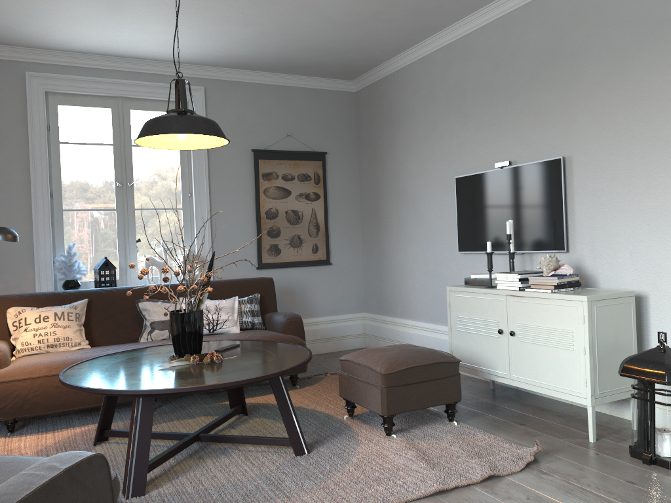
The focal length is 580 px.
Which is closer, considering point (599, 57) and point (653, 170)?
point (653, 170)

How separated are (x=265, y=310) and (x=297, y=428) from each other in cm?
197

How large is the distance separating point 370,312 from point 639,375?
11.2ft

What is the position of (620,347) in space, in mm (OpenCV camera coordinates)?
(1515, 531, 3092)

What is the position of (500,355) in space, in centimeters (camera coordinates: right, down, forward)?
(101, 66, 355)

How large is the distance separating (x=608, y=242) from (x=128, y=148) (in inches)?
152

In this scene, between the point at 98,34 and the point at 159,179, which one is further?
the point at 159,179

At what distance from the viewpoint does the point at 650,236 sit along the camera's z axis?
3.21 m

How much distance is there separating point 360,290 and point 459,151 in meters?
2.00

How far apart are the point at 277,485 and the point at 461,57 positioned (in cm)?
344

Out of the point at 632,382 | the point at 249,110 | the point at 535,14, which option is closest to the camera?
the point at 632,382

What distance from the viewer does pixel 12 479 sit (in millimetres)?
1427

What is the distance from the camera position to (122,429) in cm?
354

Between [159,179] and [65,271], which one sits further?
[159,179]

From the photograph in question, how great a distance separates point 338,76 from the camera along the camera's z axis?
575cm

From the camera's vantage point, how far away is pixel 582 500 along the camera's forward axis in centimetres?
235

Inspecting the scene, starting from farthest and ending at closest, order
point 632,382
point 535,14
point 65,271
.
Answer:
point 65,271 > point 535,14 > point 632,382

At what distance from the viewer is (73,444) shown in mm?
3300

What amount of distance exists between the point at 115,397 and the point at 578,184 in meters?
3.05

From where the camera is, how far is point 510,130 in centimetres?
411

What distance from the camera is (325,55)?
511 cm

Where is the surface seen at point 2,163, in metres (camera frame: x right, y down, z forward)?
(-2.62, -0.66, 4.57)

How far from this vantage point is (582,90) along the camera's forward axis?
3568 mm
